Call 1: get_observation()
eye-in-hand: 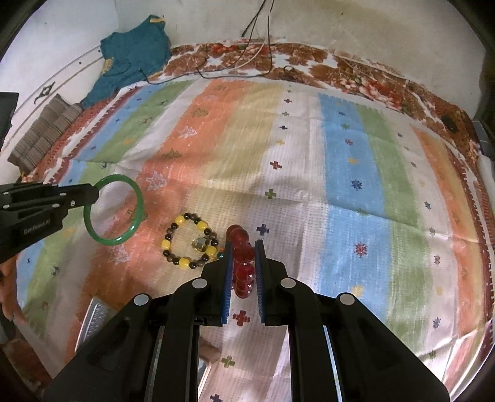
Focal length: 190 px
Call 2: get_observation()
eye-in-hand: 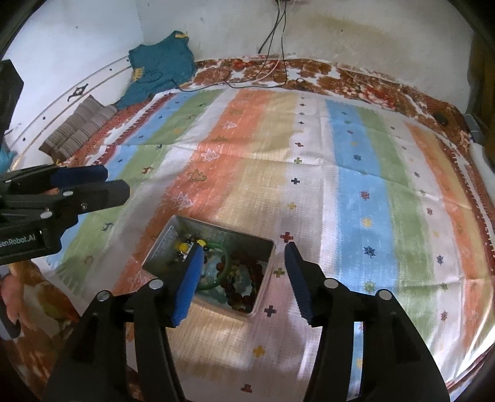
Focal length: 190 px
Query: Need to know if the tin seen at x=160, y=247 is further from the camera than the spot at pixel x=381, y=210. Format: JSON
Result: {"value": false}
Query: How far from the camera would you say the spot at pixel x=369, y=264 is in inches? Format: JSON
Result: {"value_in": 9.3}
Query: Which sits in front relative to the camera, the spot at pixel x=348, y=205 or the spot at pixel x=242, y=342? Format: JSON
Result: {"value": "spot at pixel x=242, y=342"}
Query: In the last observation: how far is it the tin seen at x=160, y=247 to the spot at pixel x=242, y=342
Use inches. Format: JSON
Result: {"value_in": 6.2}
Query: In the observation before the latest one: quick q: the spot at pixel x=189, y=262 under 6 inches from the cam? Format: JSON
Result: {"value": false}
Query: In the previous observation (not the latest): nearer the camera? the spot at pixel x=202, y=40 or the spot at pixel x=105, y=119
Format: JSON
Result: {"value": "spot at pixel x=105, y=119"}
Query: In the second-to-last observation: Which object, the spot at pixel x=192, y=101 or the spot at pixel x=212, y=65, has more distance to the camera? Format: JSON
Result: {"value": "spot at pixel x=212, y=65"}
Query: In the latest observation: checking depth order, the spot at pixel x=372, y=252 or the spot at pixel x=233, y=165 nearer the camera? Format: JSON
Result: {"value": "spot at pixel x=372, y=252"}
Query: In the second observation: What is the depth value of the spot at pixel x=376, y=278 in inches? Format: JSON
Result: {"value_in": 8.6}
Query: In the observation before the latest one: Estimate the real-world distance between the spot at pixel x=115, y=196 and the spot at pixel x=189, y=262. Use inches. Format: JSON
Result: {"value_in": 7.4}
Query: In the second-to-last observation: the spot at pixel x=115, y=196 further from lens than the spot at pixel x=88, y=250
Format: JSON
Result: {"value": true}
